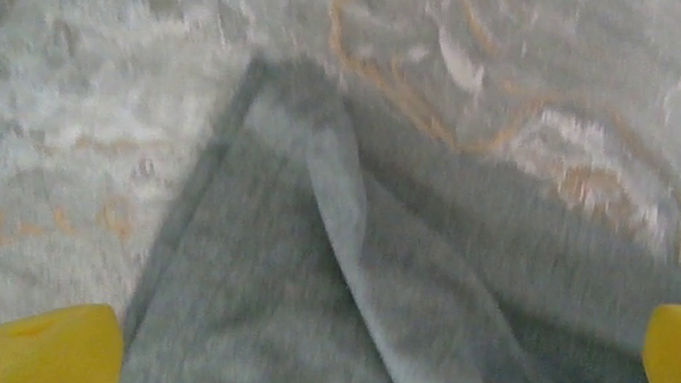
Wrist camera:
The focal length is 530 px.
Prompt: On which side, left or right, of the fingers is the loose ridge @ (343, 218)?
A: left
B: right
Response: A

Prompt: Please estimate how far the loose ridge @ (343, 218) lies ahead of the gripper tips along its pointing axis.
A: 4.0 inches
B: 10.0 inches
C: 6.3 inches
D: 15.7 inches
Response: A

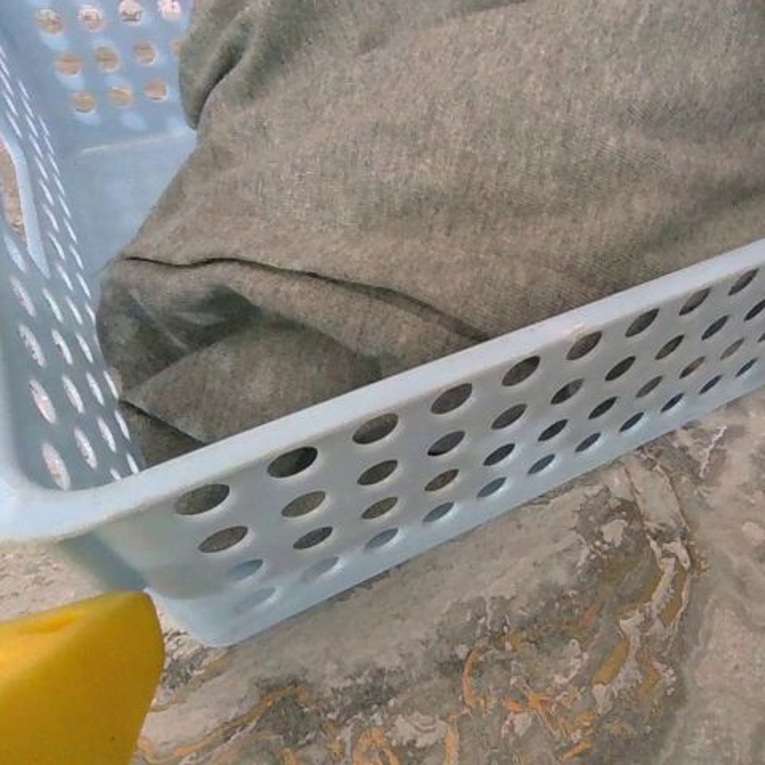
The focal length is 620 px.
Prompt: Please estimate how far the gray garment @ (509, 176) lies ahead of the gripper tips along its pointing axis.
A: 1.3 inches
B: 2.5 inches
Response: B

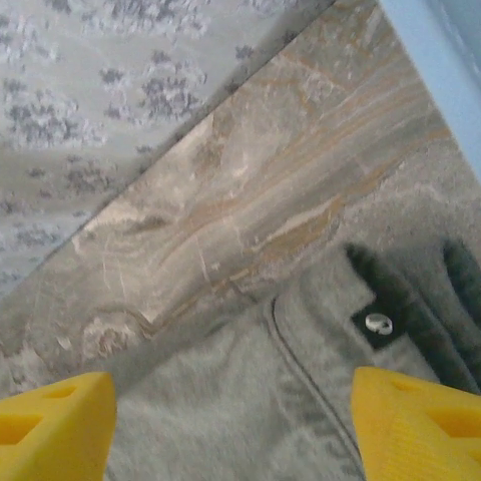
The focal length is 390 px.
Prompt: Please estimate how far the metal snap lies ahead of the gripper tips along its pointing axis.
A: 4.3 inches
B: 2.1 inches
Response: B

